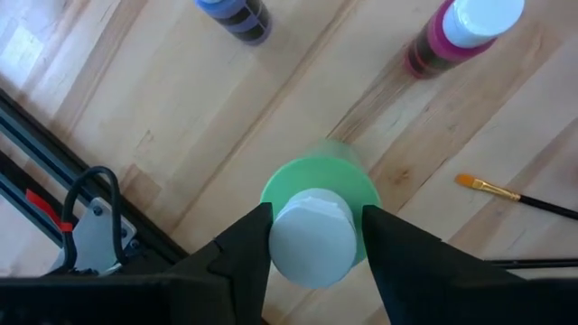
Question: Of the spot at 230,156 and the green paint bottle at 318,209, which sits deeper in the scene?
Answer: spot at 230,156

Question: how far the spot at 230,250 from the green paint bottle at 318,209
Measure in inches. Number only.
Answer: 1.2

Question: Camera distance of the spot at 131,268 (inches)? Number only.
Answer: 9.1

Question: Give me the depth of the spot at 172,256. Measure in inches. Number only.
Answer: 10.4

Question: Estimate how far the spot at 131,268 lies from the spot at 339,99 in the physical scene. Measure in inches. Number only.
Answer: 8.4

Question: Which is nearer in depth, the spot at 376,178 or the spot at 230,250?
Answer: spot at 230,250

